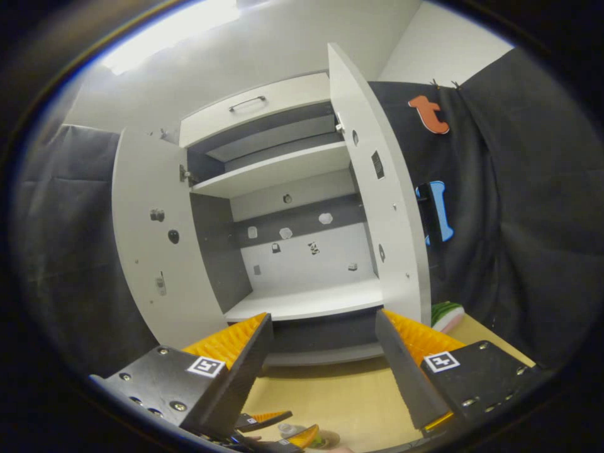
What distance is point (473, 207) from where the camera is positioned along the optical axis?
0.700m

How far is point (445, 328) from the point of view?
542 mm

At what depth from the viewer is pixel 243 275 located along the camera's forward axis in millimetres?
771

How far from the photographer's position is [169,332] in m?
0.311

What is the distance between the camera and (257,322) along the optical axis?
5.12 inches

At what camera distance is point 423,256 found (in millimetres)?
191

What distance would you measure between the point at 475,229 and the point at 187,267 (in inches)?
46.06

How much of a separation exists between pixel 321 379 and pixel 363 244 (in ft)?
1.911

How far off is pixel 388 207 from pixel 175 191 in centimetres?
52.0

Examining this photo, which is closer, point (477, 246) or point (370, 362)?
point (370, 362)

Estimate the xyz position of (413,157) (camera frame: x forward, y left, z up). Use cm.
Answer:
(73.8, -48.1, 34.9)

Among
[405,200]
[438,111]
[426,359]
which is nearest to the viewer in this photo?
[426,359]

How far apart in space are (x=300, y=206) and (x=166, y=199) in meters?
0.481

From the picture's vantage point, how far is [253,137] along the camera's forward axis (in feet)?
2.016

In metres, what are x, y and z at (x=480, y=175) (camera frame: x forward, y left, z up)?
(0.672, -0.868, 0.301)

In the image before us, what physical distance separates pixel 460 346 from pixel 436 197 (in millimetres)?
870

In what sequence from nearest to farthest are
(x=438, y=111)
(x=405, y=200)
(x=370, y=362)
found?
(x=405, y=200), (x=370, y=362), (x=438, y=111)

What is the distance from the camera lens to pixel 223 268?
0.635 m

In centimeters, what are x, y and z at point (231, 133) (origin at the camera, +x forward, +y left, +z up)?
(53.8, 22.5, 32.4)

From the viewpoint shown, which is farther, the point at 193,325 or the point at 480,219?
the point at 480,219

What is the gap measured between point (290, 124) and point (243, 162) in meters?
0.298

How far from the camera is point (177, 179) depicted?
0.479m
